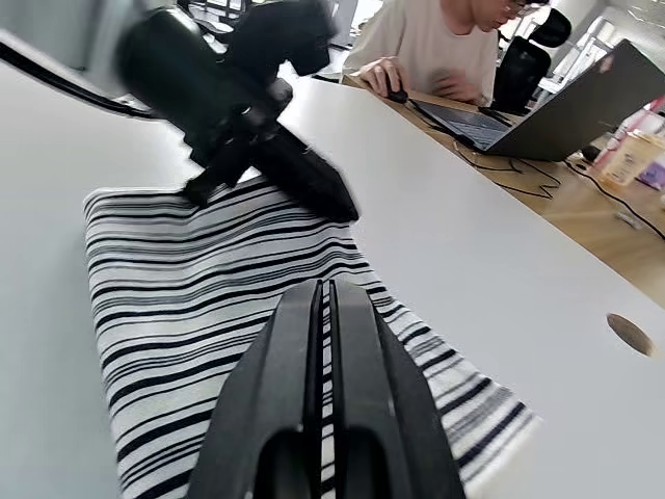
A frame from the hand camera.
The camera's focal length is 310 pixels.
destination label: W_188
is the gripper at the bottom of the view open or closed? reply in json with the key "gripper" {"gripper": "closed"}
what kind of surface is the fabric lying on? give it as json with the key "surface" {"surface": "white table"}
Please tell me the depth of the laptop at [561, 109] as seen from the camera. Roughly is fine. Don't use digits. twenty-two inches
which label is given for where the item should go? it's W_188
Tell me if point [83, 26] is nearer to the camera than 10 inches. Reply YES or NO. YES
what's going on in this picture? a black robot gripper is touching a black and white striped cloth on a table, with another gripper in front of the camera and a person sitting by a laptop in the background.
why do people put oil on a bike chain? oil cuts down friction and helps keep the chain from rusting.
